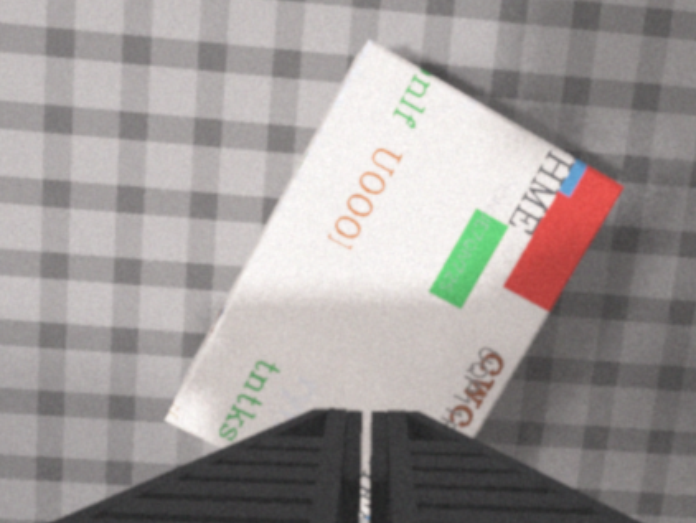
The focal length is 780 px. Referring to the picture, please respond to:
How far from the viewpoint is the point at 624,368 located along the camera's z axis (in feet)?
0.631

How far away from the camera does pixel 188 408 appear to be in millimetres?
151

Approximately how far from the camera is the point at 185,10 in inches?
6.77

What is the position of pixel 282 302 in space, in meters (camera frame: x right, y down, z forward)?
(-0.012, 0.008, 0.149)

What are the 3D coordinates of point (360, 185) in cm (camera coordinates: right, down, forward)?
(0.2, -1.4, 14.6)

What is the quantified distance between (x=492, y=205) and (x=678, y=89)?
66mm

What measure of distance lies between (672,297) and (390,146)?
0.089 m

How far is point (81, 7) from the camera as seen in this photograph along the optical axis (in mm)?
171

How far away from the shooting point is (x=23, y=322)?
18.1 cm

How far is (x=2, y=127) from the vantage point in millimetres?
173

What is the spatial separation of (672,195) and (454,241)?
6.9 centimetres

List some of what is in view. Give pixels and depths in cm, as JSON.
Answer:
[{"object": "box", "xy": [396, 264], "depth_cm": 14.9}]

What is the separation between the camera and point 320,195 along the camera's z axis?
146 millimetres

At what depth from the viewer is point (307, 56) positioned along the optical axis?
0.175 metres
